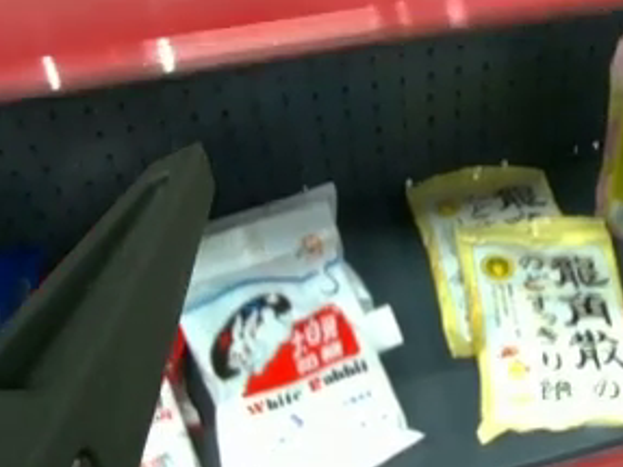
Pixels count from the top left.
Prompt: Quick sanity check: the spot at pixel 435,392 more than 0.85 m out from the camera? Return JSON.
Response: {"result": false}

Prompt: How far does the spot at pixel 261,185 lie from the point of view of this shot? I need it in metres. Return JSON.
Response: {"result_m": 0.643}

Prompt: Quick check: how far is the spot at pixel 608,57 from the spot at pixel 363,5? I need it in metres. Return JSON.
Response: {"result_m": 0.487}

Prompt: Hey, which is nearer the camera, the spot at pixel 608,57 or the spot at pixel 16,350? Return JSON.
Response: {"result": "spot at pixel 16,350"}

Prompt: Estimate the distance that separates the spot at pixel 554,133 and the spot at pixel 66,68. I need it in metres. Return JSON.
Response: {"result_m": 0.546}

Prompt: Has the spot at pixel 66,68 got more than 0.3 m of space between it and the camera? Return JSON.
Response: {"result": false}

